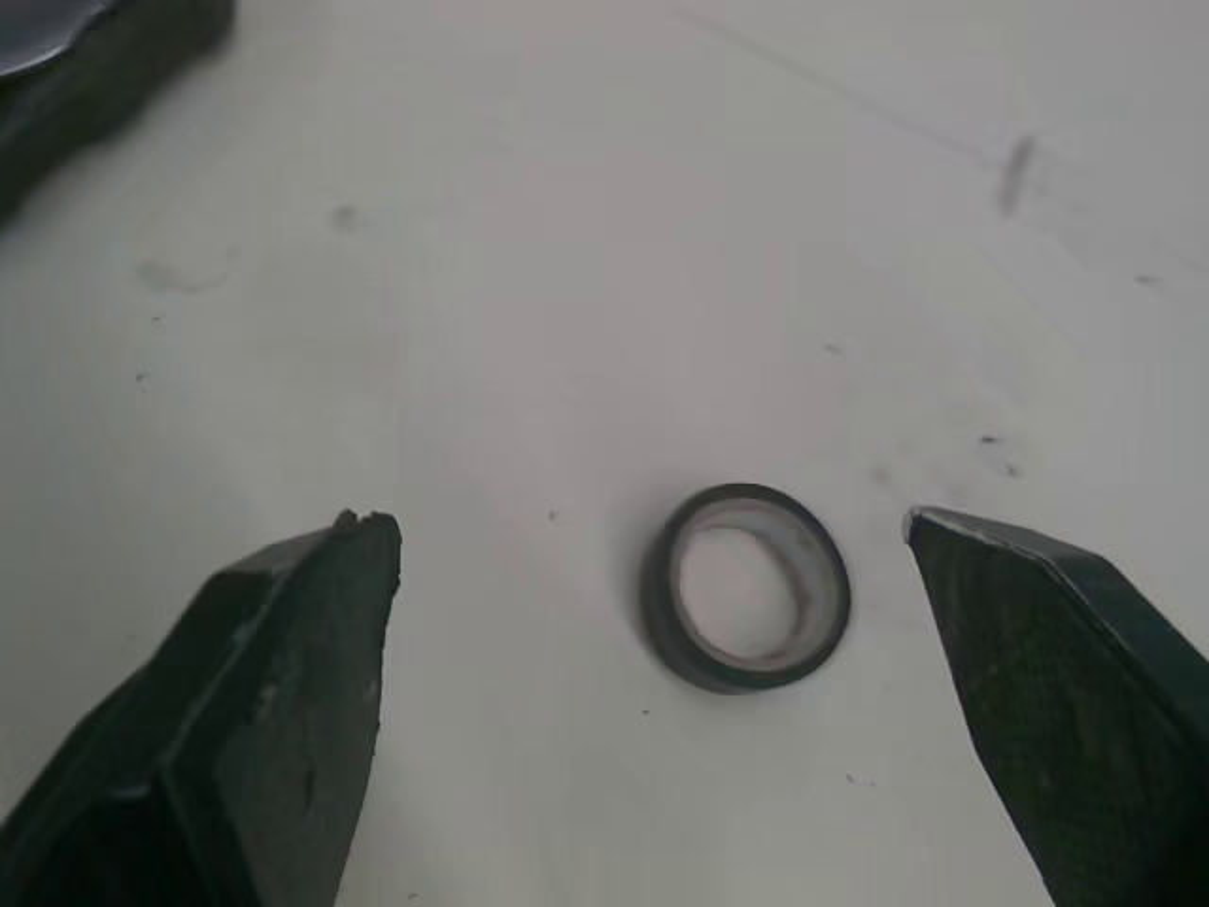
To pick up the black tape roll at pixel [758, 511], how wide is it across? Reply in plain English.
=> 51 mm or so.
What's the z-distance of the black tape roll at pixel [758, 511] from the camera? Reply in plain English.
=> About 190 mm from the camera.
